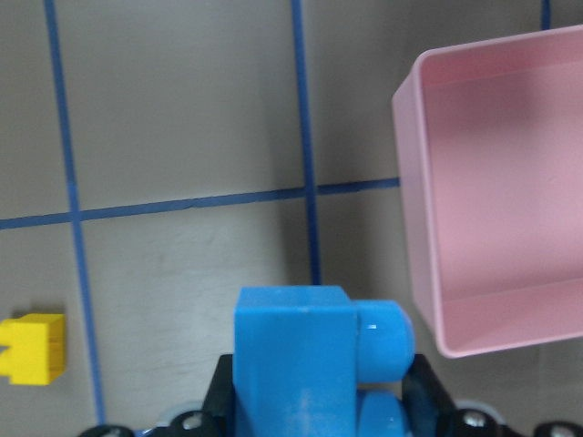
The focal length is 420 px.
Query: Please report the distance between the lens and the spot at pixel (100, 46). Roughly is fine.
Result: 414 mm
Query: Estimate the distance from the camera to the spot at pixel (234, 38). Roughly is fine.
Result: 416 mm
Query: Estimate the camera's range to the spot at pixel (35, 392). Roughly is fine.
Result: 451 mm
Query: Kindly provide the distance between the spot at pixel (370, 155) and the spot at pixel (100, 46). Roughly is fine.
Result: 288 mm
Query: Is the spot at pixel (472, 17) less than 900 mm from the camera? Return a boolean.
Result: True
Query: What distance separates the spot at pixel (280, 283) from the camera? Roughly is fine.
Result: 443 mm
